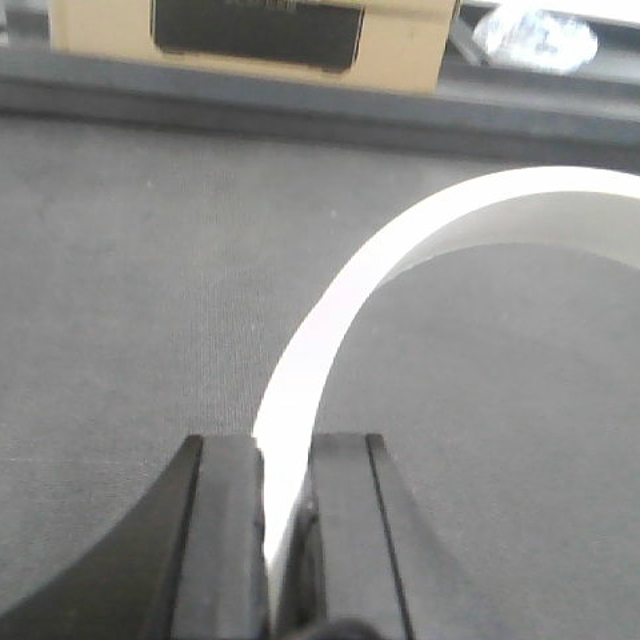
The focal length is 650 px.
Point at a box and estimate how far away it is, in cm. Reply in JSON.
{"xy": [383, 46], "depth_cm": 82.7}
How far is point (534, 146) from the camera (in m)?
0.889
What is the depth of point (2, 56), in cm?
77.3
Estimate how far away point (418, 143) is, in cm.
88.2
